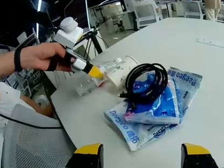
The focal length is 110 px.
How far apart, point to point, are the point at (52, 143) and the blue packets at (155, 108), in centimetres? Leave out the unit.
=> 25.5
need distance the point at (113, 37) to the point at (57, 74)
In centimetres, please. Leave out the unit.
=> 278.5
Please tell me the depth of the blue packets at (155, 108) as seen from the camera. In centimetres, please. Leave out the unit.
=> 16.7
What's the range from the camera to the point at (66, 137), in centimetres? Leave out the unit.
=> 27.8
